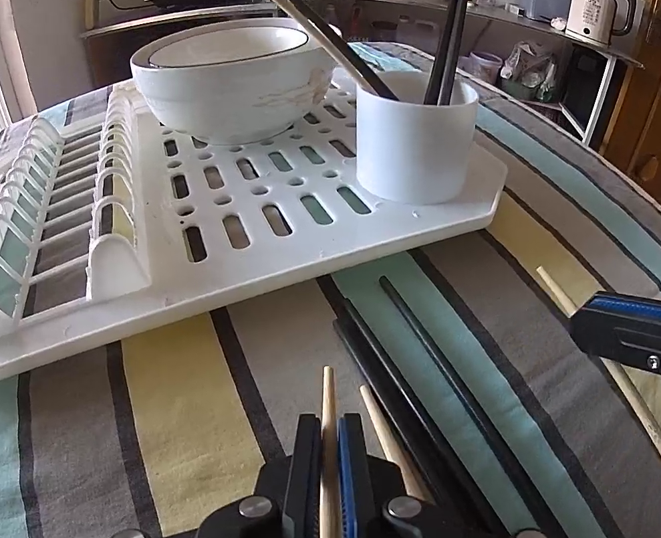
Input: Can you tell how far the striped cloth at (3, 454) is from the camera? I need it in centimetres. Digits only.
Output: 12.3
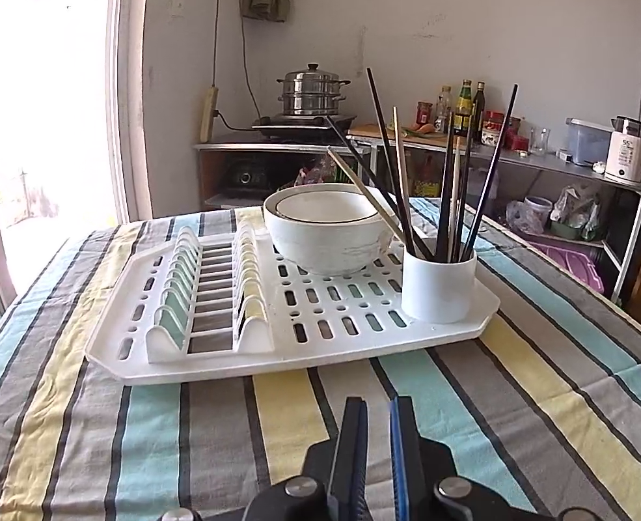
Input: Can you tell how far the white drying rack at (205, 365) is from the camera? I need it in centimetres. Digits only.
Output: 30.8
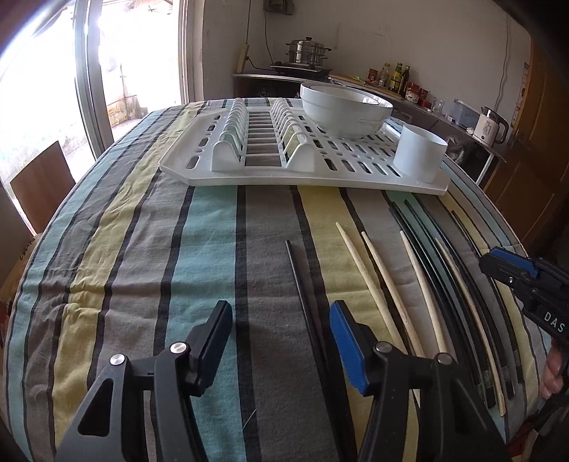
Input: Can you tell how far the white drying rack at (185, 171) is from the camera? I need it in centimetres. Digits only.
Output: 20.4
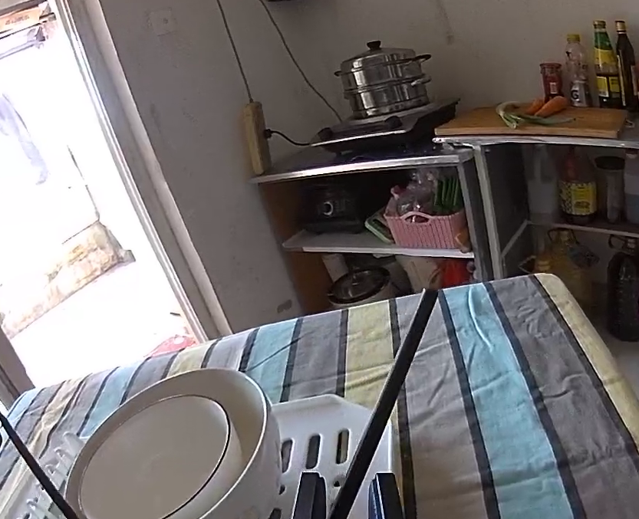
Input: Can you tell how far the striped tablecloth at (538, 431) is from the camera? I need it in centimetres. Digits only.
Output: 28.7
